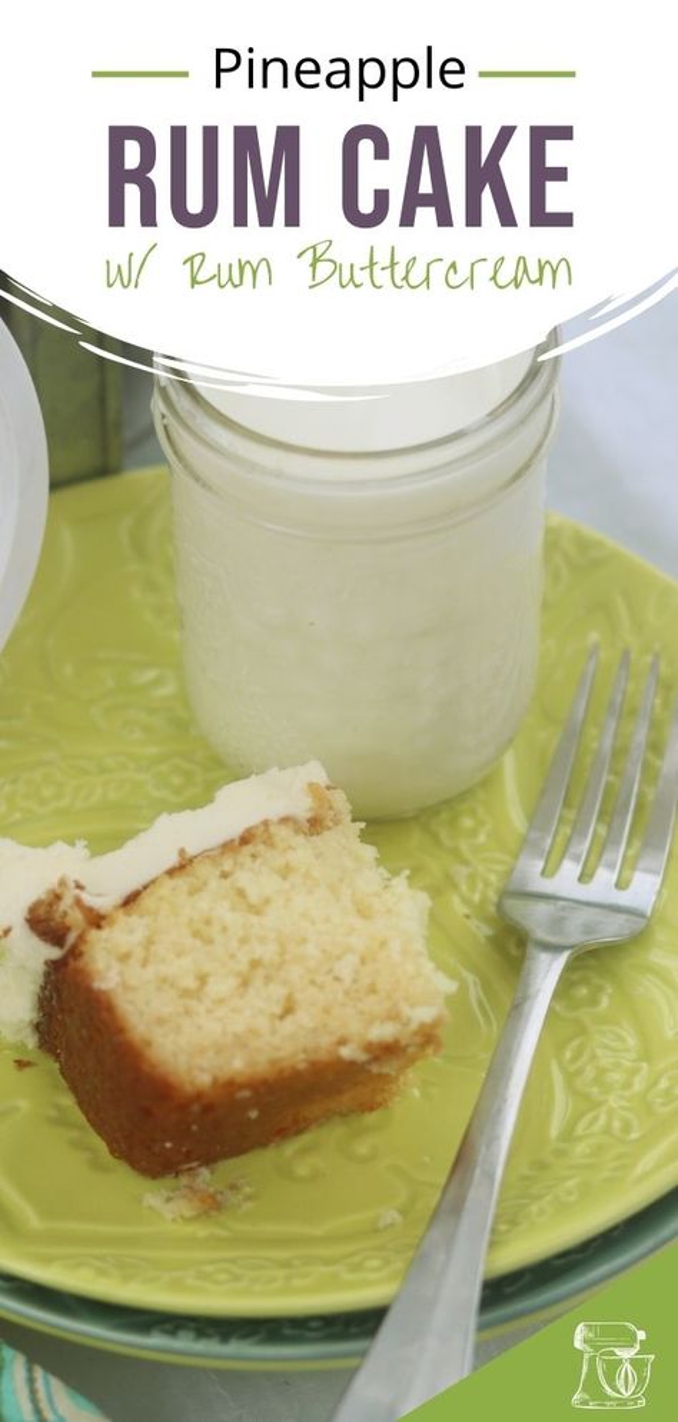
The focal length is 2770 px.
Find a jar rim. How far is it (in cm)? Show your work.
Pixel: (366, 453)
Edges: (158, 385), (547, 390)
Span in the image = √((547 − 158)² + (390 − 385)²) = 389 px
Real span ≈ 6.9 cm
Distance = focal length × real span ÷ span in the image = 2770 × 6.9 ÷ 389 = 49.1 cm
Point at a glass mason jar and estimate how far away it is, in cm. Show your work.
Pixel: (359, 592)
Edges: (166, 378), (501, 751)
Span in the image = √((501 − 166)² + (751 − 378)²) = 501 px
Real span ≈ 9.2 cm
Distance = focal length × real span ÷ span in the image = 2770 × 9.2 ÷ 501 = 50.9 cm
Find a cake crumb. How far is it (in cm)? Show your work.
Pixel: (198, 1196)
Edges: (142, 1202), (252, 1191)
Span in the image = √((252 − 142)² + (1202 − 1191)²) = 111 px
Real span ≈ 1.9 cm
Distance = focal length × real span ÷ span in the image = 2770 × 1.9 ÷ 111 = 47.4 cm
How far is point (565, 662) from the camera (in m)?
0.58
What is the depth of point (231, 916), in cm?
47.9
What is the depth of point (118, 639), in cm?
58.1
